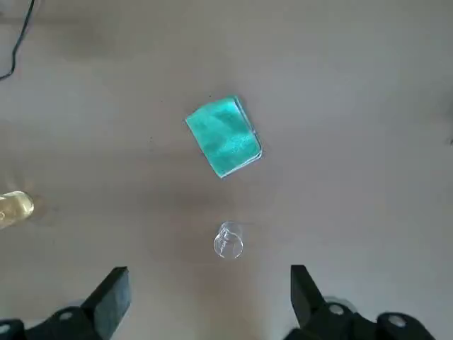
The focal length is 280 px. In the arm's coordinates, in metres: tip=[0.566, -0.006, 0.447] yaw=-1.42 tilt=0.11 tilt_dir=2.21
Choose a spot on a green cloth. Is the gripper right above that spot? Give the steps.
Green cloth: at (221, 127)
Where the gripper would land: (243, 162)
Offset right in the picture ≈ -0.046 m
Offset up in the picture ≈ 0.074 m
Picture right, in the arm's axes = (cos(yaw), sin(yaw)) = (cos(-1.42), sin(-1.42)) = (0.150, -0.989)
Picture up, in the arm's axes = (-sin(yaw), cos(yaw)) = (0.989, 0.150)
Move = offset right × picture right + offset up × picture up = -0.046 × (0.150, -0.989) + 0.074 × (0.989, 0.150) = (0.066, 0.057) m
Target = tip + move = (0.566, -0.006) + (0.066, 0.057) = (0.632, 0.051) m
Length of the move = √(0.066² + 0.057²) = 0.087 m
Lined up (within 0.02 m)? 0.087 ≥ 0.02, so no
